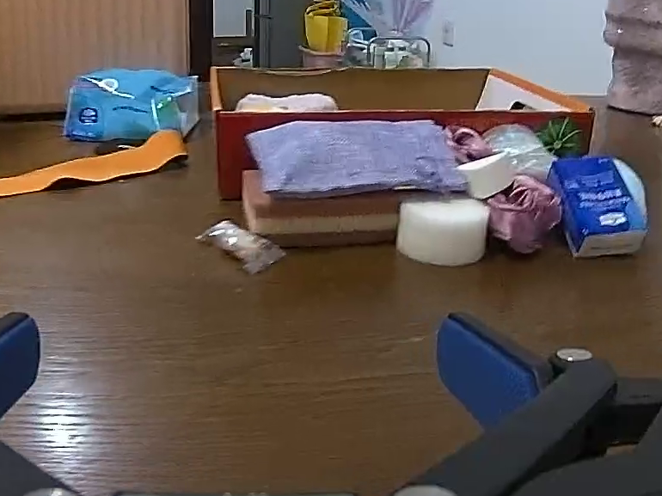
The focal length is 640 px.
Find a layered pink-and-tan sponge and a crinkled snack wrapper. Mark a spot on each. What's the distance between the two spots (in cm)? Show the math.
Layered pink-and-tan sponge: at (325, 219), depth ≈ 40.6 cm
Crinkled snack wrapper: at (242, 246), depth ≈ 38.6 cm
Offset in the image plane ≈ 5.5 cm
Depth offset = 40.6 - 38.6 = 2.0 cm
Straight-line distance = √(offset in the image plane² + depth offset²) = √(5.5² + 2.0²) = 5.9 cm
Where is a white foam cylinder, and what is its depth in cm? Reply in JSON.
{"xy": [444, 231], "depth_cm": 37.8}
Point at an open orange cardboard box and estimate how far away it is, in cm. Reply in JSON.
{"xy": [235, 137], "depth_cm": 47.4}
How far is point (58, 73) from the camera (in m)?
0.745
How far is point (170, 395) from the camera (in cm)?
26.4
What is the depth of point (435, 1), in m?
2.266
